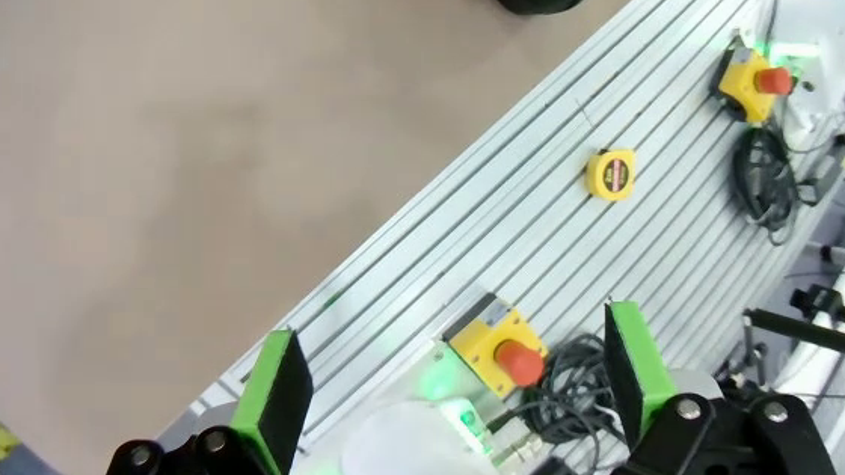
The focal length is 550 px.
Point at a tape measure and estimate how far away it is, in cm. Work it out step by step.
Pixel: (611, 168)
Endpoints: (610, 151), (610, 199)
Size in pixels = 199 - 151 = 48 px
Physical size ~ 5.6 cm
Depth = focal length * physical size / size in pixels = 550 * 5.6 / 48 = 64.2 cm
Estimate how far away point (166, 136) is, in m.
0.32
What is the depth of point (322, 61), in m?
0.36
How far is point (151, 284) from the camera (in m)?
0.33
